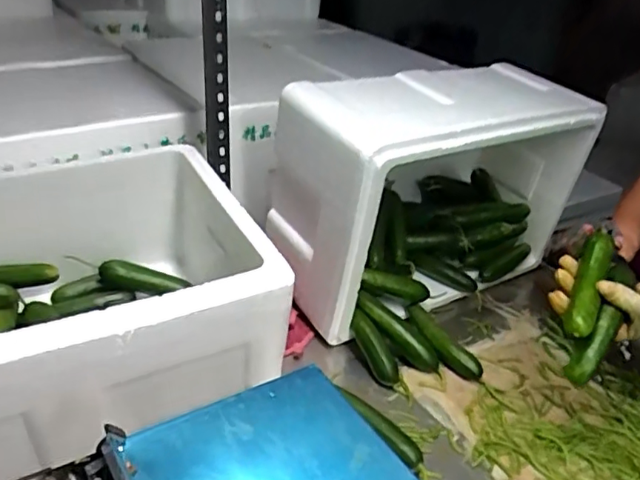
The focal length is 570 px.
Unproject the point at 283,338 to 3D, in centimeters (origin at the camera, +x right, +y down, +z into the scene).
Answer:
(-3.8, 10.2, 59.1)

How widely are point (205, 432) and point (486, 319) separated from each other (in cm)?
55.9

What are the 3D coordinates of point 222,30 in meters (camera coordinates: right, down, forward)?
(-0.121, -0.260, 0.712)

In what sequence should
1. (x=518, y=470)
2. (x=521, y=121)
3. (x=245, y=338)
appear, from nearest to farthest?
(x=245, y=338), (x=518, y=470), (x=521, y=121)

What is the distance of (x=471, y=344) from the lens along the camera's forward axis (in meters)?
0.81

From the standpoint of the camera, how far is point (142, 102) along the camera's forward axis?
1.01m

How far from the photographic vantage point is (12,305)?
66.2 centimetres

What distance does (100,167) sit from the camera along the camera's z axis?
2.247ft

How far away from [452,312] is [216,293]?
0.46m

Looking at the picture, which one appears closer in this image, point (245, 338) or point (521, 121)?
point (245, 338)

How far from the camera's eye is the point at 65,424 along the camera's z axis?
0.51m

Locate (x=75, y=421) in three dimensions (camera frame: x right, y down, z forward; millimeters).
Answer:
(-218, 161, 512)

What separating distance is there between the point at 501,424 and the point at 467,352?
0.11 meters

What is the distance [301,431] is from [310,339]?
34.8 cm

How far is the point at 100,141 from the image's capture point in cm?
76.0

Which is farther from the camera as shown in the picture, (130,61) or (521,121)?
(130,61)

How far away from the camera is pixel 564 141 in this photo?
0.85 metres

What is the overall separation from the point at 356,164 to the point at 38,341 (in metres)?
0.35

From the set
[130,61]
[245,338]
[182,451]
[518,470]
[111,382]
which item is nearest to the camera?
[182,451]

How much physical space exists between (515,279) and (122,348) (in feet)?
2.23

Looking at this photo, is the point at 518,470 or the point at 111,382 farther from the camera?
the point at 518,470

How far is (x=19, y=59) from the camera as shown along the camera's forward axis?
39.82 inches

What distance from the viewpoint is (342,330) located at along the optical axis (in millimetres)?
766
